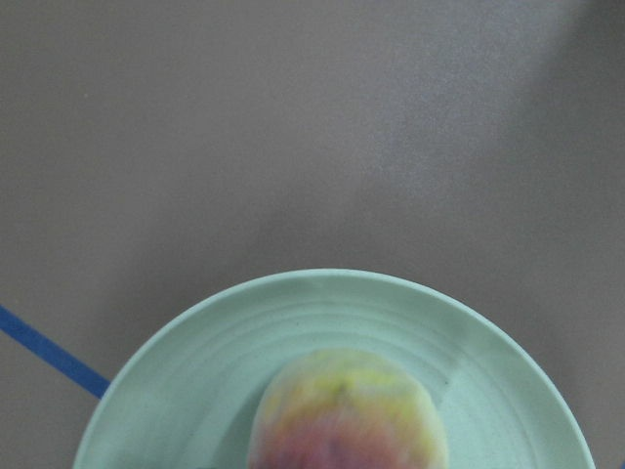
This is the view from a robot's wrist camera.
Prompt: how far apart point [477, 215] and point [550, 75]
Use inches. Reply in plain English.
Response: Taking depth into account, point [477, 215] and point [550, 75] are 3.1 inches apart.

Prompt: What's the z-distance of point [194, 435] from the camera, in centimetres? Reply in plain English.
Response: The distance from the camera to point [194, 435] is 20.8 centimetres.

